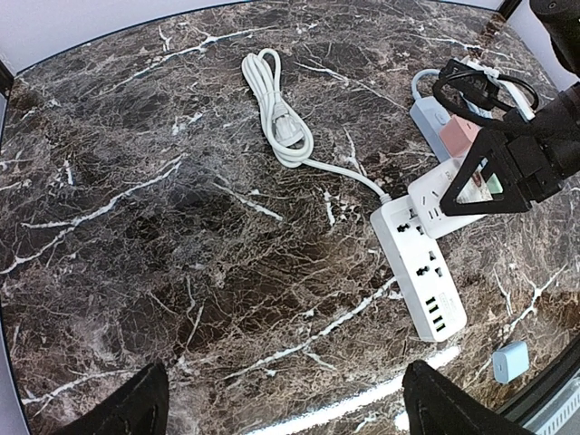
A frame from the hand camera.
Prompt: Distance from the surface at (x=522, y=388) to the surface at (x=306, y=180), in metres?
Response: 0.407 m.

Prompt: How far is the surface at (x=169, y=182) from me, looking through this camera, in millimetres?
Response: 330 mm.

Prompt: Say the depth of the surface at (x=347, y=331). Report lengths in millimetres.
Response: 300 mm.

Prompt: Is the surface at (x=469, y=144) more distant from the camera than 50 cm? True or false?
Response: False.

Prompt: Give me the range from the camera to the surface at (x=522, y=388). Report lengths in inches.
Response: 11.3 in.

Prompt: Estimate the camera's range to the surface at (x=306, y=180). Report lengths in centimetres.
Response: 34.5 cm.

